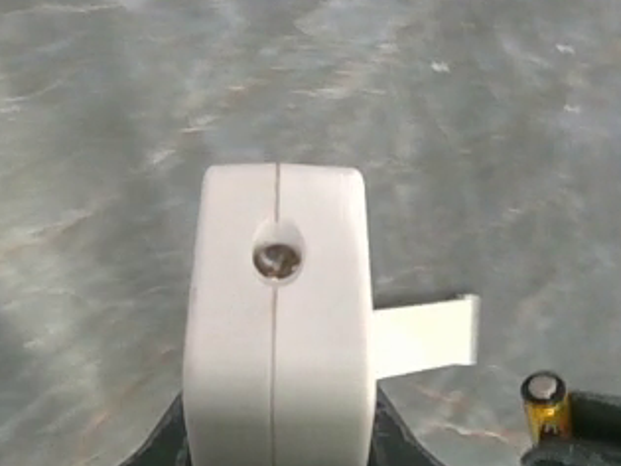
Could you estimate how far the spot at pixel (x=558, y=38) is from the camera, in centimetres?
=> Approximately 34.3 centimetres.
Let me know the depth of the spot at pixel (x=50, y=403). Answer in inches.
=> Estimated at 8.7 inches.
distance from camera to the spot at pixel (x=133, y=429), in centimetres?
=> Approximately 23.7 centimetres.
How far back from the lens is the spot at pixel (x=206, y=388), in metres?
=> I'd say 0.091 metres.
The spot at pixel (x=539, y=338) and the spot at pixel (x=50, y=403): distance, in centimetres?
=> That's roughly 20.8 centimetres.
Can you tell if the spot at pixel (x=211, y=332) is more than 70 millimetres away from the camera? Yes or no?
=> Yes
